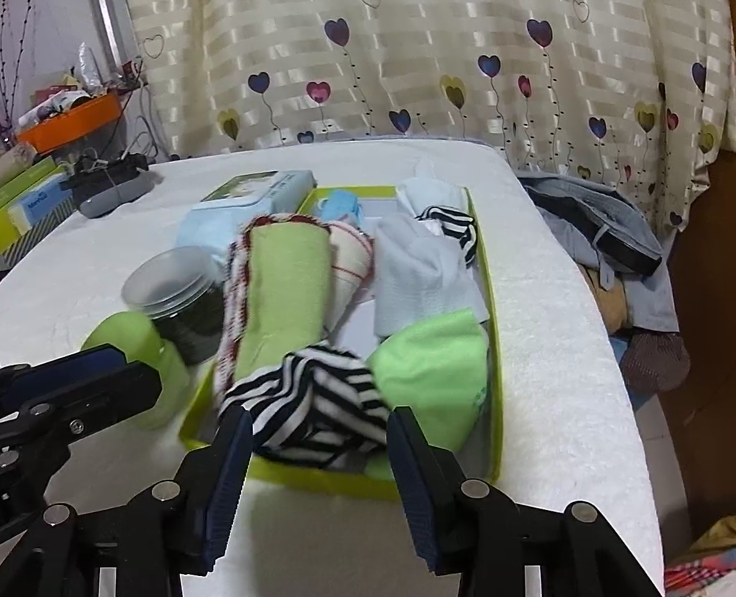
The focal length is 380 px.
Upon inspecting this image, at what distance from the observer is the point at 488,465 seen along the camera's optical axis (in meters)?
0.170

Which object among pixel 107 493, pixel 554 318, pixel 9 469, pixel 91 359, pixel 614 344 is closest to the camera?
pixel 9 469

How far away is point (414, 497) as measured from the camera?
8.4cm

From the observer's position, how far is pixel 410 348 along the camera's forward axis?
182 mm

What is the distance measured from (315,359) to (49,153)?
3.189 ft

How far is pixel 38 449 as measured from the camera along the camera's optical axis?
67 mm

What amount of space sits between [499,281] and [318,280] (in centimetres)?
15.6

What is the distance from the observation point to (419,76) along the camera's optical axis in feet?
2.197

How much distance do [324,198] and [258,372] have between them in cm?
23.6

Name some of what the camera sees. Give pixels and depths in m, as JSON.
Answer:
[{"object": "striped sock", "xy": [313, 402], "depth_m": 0.161}, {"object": "green sock", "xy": [436, 371], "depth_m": 0.179}, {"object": "tray", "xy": [495, 402], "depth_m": 0.176}, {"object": "bed", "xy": [554, 340], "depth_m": 0.235}]

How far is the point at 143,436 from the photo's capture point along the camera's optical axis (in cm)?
19.6

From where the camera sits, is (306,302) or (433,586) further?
(306,302)

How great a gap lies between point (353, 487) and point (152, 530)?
12.3cm

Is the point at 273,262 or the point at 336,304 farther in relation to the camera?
the point at 336,304

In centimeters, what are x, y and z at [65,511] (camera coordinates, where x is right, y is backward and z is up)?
(-6.3, -5.2, -4.5)

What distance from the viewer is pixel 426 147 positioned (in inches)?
21.45

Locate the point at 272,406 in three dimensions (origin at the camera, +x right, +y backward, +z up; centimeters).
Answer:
(-4.1, -15.6, -4.7)

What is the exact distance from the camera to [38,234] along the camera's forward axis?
1.683 ft
